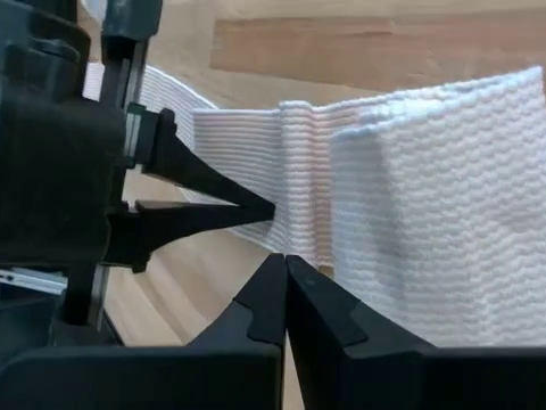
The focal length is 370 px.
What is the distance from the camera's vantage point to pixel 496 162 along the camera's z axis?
0.356 ft

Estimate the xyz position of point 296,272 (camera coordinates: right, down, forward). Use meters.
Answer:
(0.006, 0.017, 0.091)

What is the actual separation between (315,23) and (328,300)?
14.5cm

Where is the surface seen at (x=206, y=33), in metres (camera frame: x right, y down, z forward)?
(-0.046, -0.116, 0.247)

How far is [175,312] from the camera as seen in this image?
313 mm

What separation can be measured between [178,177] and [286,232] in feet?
0.20

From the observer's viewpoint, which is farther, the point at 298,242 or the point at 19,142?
the point at 298,242

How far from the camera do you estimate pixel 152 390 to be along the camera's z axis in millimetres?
35

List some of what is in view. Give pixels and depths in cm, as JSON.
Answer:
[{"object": "roll", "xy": [449, 216], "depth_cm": 11.2}]

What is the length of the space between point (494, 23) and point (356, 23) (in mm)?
55

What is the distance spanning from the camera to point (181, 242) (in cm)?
29.5

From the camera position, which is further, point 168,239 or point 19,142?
point 168,239

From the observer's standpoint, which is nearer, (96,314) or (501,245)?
(501,245)

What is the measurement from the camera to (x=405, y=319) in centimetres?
12.1

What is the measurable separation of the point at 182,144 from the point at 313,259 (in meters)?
0.08

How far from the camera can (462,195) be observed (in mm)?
110

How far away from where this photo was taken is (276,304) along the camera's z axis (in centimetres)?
7.4

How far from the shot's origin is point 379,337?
0.06m
